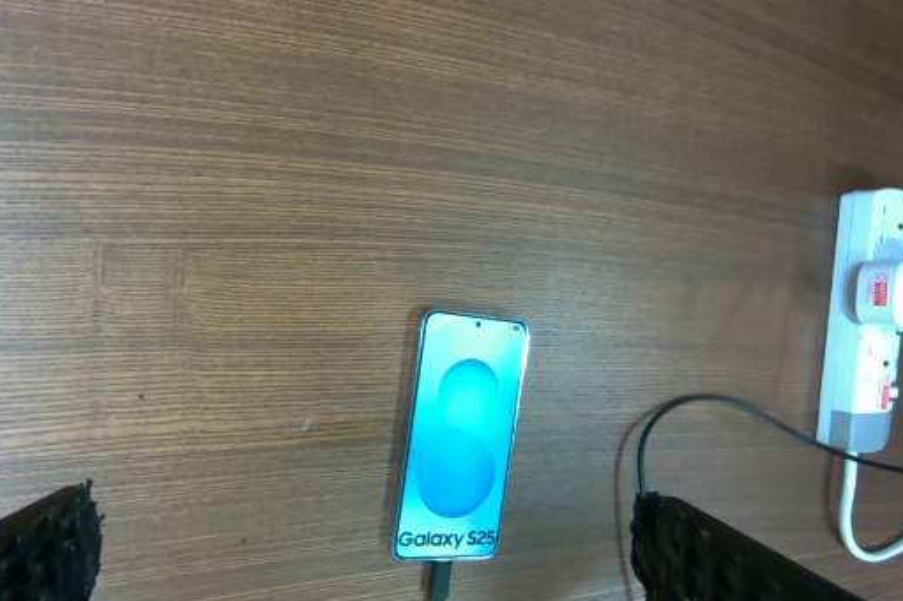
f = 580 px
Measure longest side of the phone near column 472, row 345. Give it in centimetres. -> I'd say 14.6 centimetres.
